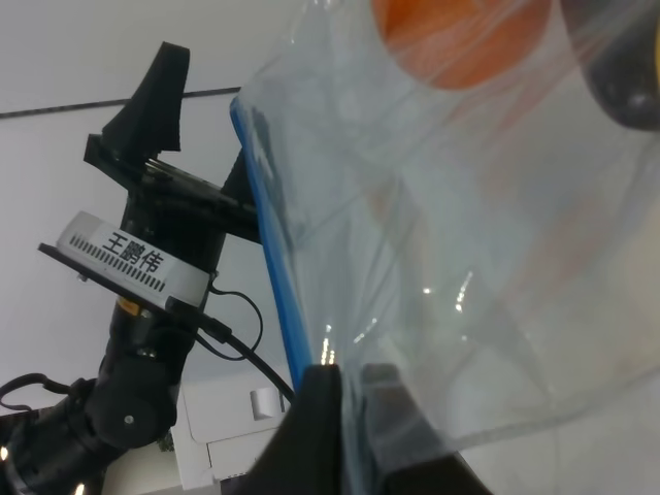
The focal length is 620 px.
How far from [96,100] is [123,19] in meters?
0.091

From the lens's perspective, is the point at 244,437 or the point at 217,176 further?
the point at 244,437

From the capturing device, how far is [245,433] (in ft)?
6.604

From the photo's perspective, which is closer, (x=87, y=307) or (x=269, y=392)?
(x=87, y=307)

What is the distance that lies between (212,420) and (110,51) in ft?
5.027

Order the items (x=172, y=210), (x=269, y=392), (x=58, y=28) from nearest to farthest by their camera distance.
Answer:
(x=172, y=210) → (x=58, y=28) → (x=269, y=392)

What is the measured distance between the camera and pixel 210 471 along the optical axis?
6.779 ft

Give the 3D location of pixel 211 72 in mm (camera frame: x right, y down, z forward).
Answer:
(-124, -191, 670)

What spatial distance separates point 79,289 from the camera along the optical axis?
764 mm

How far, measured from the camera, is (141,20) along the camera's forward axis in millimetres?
645

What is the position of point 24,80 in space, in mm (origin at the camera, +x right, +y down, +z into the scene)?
(-318, -179, 659)

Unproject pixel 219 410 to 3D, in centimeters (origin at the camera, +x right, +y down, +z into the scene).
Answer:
(-34.2, 50.4, 196.9)

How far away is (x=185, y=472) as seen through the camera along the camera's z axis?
6.775 ft

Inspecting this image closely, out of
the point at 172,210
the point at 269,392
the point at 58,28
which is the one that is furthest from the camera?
the point at 269,392

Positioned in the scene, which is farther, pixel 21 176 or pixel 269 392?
pixel 269 392

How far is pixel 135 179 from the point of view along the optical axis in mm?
421

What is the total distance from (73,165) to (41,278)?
0.147 metres

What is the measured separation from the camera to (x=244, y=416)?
198.5 cm

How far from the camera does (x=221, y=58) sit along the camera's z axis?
2.181ft

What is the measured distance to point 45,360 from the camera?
0.789 metres

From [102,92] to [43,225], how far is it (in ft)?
0.558

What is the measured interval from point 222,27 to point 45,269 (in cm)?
34.9

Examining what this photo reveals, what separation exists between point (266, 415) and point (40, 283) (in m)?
1.351
